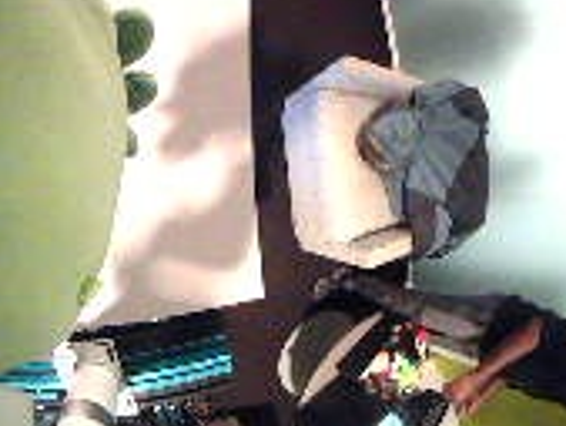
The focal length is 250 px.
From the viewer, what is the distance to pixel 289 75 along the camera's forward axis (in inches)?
54.94

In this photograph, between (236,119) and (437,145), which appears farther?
(437,145)

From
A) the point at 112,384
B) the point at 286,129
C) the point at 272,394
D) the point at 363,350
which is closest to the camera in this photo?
the point at 112,384

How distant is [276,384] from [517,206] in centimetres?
195.1

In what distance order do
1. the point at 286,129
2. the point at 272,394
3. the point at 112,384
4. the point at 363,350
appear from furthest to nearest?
the point at 272,394 → the point at 286,129 → the point at 363,350 → the point at 112,384

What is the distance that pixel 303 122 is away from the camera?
43.08 inches

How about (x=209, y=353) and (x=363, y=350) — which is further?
(x=363, y=350)

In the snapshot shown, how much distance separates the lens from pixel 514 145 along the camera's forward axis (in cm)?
120.5

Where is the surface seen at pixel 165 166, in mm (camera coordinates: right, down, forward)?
(-207, -82, 416)

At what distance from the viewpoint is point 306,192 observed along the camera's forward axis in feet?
3.80

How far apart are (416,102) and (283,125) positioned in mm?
724

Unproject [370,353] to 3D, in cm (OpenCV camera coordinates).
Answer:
(35.2, 58.1, 91.2)

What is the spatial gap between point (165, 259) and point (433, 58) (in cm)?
225.6

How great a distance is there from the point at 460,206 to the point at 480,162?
23.0 centimetres

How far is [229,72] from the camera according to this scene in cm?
46.0

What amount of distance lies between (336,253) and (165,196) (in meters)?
0.79

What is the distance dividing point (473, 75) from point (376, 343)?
6.099 ft

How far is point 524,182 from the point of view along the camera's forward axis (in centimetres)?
118.3

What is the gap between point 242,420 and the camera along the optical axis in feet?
4.19

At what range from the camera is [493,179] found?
1371 mm

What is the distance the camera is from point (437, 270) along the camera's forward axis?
182.5 centimetres

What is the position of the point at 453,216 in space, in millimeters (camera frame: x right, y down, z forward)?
(795, 18, 1018)

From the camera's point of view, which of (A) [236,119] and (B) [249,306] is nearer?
(A) [236,119]
